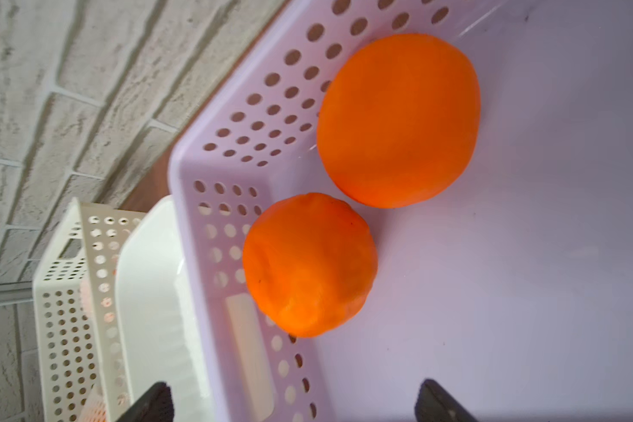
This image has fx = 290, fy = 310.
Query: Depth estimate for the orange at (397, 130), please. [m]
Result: Depth: 0.123 metres.
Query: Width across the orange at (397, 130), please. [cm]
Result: 7.1 centimetres wide.
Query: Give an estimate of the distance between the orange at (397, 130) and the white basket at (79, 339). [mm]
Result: Roughly 547 millimetres.
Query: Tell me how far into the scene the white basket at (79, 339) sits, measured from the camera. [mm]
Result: Somewhere near 458 millimetres.
